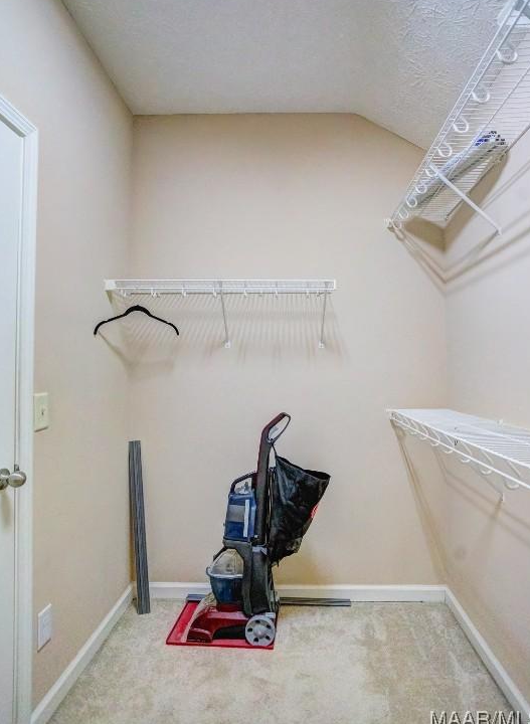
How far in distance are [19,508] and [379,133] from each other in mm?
2438

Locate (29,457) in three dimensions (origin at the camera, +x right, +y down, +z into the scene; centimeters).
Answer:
(-78, 31, 124)

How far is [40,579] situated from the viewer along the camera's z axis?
133 centimetres

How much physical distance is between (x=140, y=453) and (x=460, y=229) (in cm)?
206

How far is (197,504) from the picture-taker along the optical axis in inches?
81.7

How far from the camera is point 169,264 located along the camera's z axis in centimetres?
210

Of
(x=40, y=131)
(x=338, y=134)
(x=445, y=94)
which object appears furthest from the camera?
(x=338, y=134)

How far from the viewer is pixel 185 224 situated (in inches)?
83.0

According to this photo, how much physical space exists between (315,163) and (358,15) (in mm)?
680

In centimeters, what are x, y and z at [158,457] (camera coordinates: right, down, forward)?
(-59, 53, 209)

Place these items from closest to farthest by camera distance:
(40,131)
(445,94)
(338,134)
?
(40,131) → (445,94) → (338,134)

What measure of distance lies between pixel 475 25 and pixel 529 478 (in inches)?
64.3

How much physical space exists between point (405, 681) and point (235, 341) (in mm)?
1664

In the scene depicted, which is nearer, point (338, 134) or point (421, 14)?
point (421, 14)

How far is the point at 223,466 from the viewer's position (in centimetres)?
208

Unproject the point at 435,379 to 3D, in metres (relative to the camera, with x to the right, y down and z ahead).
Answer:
(0.94, 0.10, 2.07)

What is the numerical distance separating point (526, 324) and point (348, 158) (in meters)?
1.33

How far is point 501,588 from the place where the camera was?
59.6 inches

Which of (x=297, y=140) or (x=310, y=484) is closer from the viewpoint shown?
(x=310, y=484)

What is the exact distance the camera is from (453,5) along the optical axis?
4.31 feet

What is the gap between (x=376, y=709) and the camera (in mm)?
1395

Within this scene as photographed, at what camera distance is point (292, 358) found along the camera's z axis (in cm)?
208

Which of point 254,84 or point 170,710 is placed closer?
point 170,710
